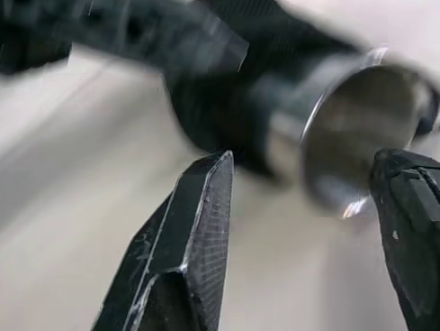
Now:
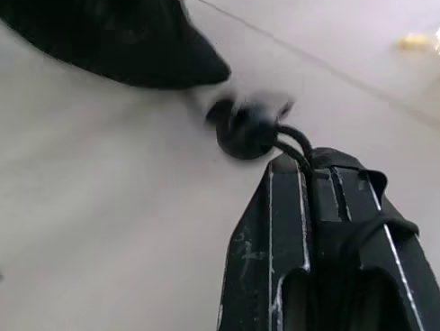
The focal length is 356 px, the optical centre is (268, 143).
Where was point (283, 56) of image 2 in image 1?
out of view
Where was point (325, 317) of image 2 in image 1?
on the gripper
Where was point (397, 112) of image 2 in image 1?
out of view
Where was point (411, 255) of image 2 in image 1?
on the gripper
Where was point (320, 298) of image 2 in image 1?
on the gripper
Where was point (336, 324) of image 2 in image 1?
on the gripper
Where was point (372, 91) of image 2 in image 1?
out of view
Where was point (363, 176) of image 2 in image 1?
on the gripper
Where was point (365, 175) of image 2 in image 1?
on the gripper
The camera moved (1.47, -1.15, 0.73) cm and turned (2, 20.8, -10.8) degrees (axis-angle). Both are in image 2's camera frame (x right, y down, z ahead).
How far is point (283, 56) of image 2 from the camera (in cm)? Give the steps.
Same point in image 1: out of view, so can't triangulate
Depth ≈ 23.1 cm
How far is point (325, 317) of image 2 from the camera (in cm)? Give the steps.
Same point in image 1: it moves with the camera, so can't triangulate
Depth ≈ 6.1 cm
